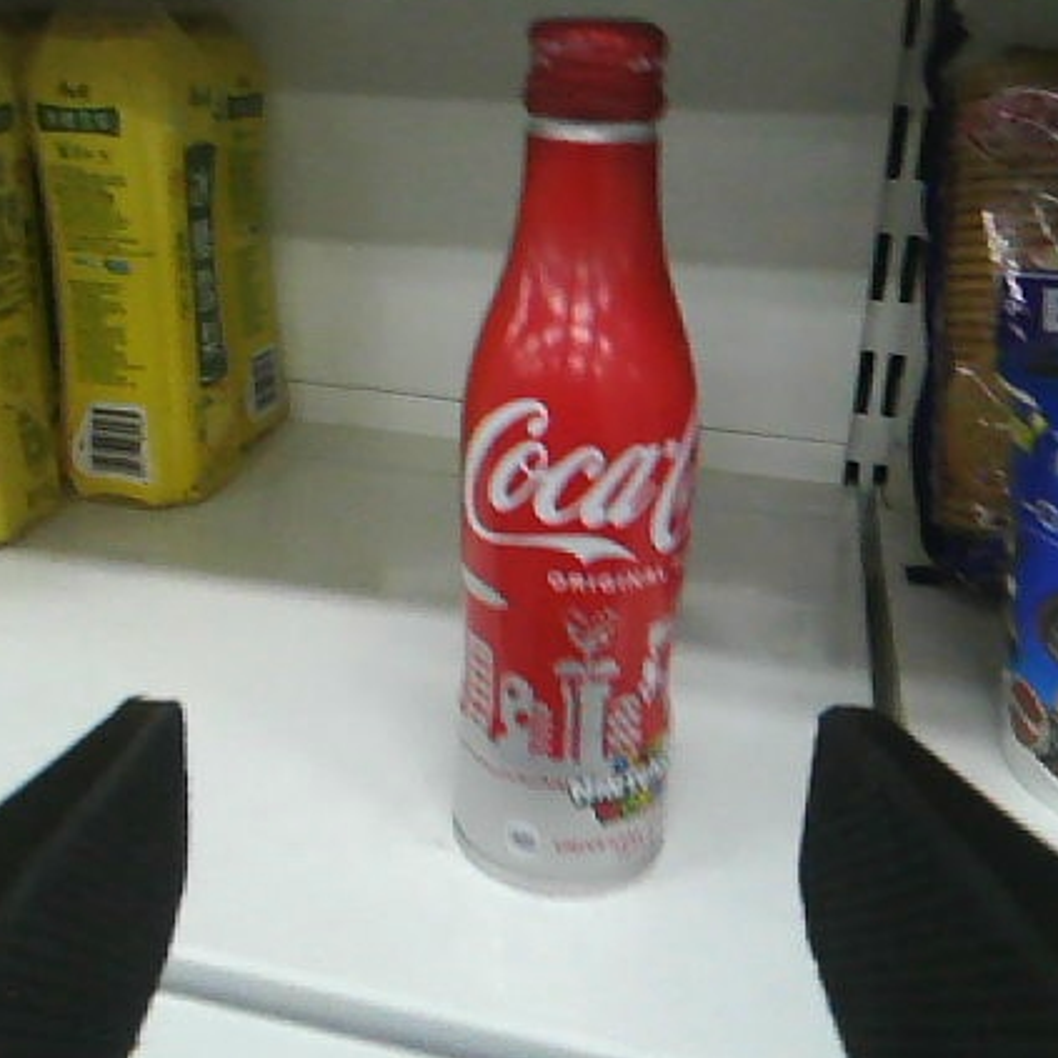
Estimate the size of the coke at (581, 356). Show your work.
Actual size ≈ 18.9 cm
Endpoints: (568, 889), (590, 19)
Apparent size = √((590 − 568)² + (889 − 19)²) = 870 px
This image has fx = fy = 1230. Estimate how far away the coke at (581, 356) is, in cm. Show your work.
Distance = focal length × actual size ÷ apparent size = 1230 × 18.9 ÷ 870 = 26.7 cm
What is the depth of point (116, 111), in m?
0.437
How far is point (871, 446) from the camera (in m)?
0.543
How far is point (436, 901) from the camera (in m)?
0.283
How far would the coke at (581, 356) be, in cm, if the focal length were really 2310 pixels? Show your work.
Distance = focal length × actual size ÷ apparent size = 2310 × 18.9 ÷ 870 = 50.2 cm
